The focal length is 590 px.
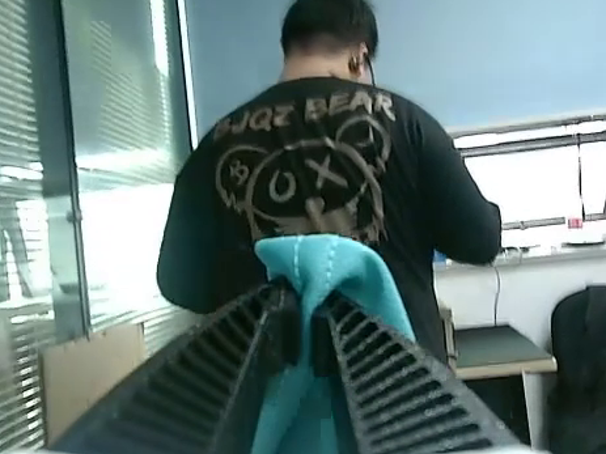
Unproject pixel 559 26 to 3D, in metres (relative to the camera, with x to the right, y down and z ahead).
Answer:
(0.994, -0.776, 2.229)

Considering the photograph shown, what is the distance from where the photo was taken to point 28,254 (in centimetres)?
152.1

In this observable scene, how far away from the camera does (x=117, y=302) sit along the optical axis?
6.131ft

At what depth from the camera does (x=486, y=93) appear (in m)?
2.29

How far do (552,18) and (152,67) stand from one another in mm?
1539

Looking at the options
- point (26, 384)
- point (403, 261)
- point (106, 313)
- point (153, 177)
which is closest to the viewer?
point (403, 261)

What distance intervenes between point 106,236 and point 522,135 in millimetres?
1614

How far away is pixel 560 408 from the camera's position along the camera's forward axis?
1.97 m

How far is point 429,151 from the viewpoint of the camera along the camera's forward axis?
89.3cm

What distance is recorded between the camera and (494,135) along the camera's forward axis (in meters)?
2.37

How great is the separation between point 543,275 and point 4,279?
6.195ft

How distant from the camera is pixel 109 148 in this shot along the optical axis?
6.230 ft

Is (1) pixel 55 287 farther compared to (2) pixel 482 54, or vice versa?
(2) pixel 482 54

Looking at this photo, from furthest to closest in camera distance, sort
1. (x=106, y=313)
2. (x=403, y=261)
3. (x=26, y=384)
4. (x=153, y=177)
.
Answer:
(x=153, y=177)
(x=106, y=313)
(x=26, y=384)
(x=403, y=261)

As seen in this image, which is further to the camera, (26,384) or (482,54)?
(482,54)

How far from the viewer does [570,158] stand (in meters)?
2.34

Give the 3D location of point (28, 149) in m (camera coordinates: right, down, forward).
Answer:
(-0.702, -0.199, 1.549)

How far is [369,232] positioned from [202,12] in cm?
191.2

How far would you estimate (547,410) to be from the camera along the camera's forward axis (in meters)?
2.05

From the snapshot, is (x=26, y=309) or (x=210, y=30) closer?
(x=26, y=309)

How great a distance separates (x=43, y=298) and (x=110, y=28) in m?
0.93

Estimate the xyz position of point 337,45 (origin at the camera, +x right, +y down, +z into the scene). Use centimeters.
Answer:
(6.1, -32.8, 105.3)

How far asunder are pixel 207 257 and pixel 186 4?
5.978ft
